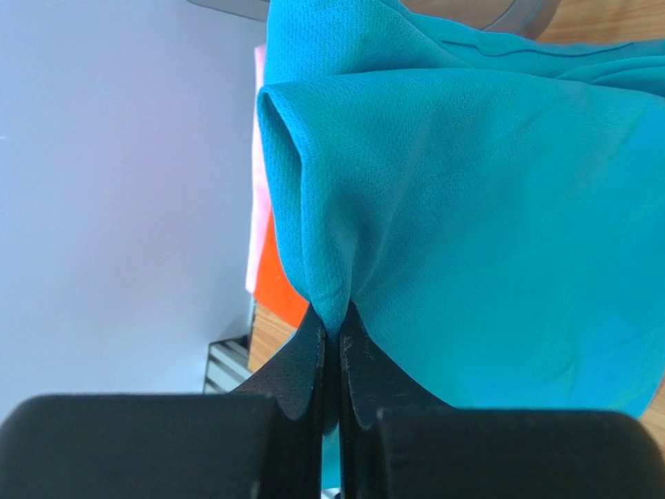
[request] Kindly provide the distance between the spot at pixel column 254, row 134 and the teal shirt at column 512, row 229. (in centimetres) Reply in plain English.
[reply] Going straight from the spot at pixel column 254, row 134 to the teal shirt at column 512, row 229 covers 34.7 centimeters.
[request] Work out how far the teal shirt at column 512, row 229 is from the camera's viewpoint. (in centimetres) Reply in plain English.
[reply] The camera sees the teal shirt at column 512, row 229 at a depth of 16.8 centimeters.
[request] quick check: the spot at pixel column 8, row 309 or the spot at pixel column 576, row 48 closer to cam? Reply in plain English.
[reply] Of the spot at pixel column 8, row 309 and the spot at pixel column 576, row 48, the one in front from the camera's view is the spot at pixel column 576, row 48.
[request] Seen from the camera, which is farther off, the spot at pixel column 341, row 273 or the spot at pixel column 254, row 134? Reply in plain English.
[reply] Depth comparison of the spot at pixel column 341, row 273 and the spot at pixel column 254, row 134: the farther is the spot at pixel column 254, row 134.
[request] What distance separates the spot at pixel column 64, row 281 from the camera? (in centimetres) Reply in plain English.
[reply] The spot at pixel column 64, row 281 is at a depth of 37.8 centimeters.
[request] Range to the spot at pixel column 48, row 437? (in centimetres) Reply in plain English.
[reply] The depth at the spot at pixel column 48, row 437 is 3.1 centimeters.
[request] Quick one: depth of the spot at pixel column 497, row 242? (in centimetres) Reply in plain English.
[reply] The distance from the camera to the spot at pixel column 497, row 242 is 16.6 centimeters.
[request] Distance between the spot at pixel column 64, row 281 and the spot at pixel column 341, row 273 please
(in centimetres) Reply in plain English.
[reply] As the crow flies, the spot at pixel column 64, row 281 to the spot at pixel column 341, row 273 is 34.6 centimeters.
